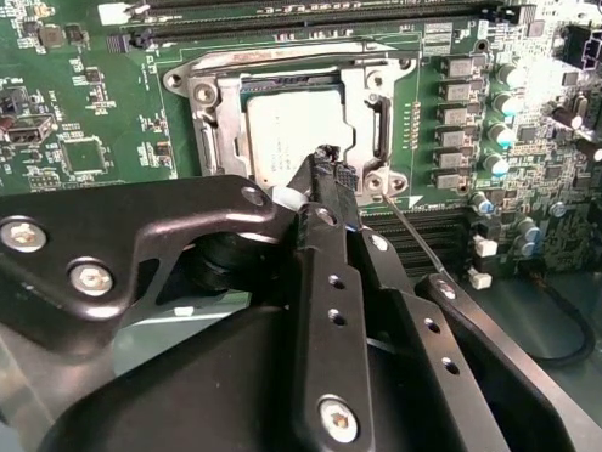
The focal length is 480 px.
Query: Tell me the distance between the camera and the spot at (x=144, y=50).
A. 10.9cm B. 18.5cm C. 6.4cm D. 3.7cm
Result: B.
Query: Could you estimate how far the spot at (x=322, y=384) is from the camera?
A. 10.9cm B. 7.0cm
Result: B.
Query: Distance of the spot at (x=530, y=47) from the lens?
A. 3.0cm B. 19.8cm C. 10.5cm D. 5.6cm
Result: B.
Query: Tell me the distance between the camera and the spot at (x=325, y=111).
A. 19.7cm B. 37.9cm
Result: A.
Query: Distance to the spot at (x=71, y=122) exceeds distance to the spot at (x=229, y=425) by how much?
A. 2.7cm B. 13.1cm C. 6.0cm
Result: B.
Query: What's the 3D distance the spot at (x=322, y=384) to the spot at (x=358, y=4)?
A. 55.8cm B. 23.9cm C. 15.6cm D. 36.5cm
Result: C.
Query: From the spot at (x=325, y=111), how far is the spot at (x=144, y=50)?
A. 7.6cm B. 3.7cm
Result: A.
